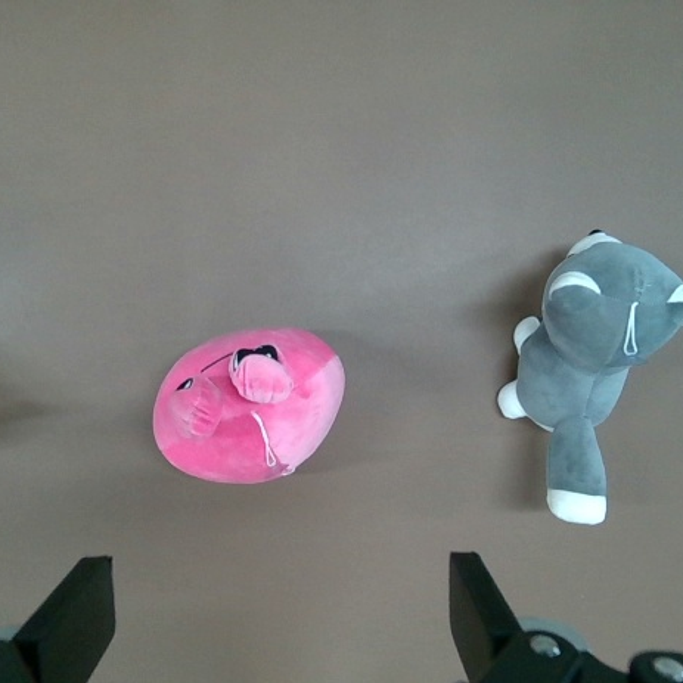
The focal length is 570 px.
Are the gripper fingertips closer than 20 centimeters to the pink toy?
no
